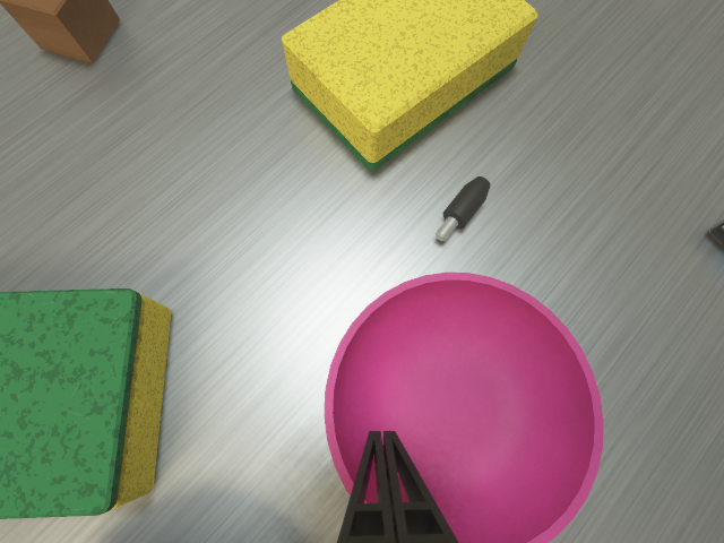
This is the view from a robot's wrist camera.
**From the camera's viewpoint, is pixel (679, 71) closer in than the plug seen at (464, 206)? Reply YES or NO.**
NO

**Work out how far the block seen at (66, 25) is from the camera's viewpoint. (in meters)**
Maybe 0.195 m.

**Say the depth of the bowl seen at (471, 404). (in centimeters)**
16.5 cm or so.

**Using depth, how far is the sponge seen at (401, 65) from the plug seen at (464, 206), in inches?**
It comes to 2.6 in.

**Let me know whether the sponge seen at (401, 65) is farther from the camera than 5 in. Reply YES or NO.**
YES

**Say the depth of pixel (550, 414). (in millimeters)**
The depth is 157 mm.

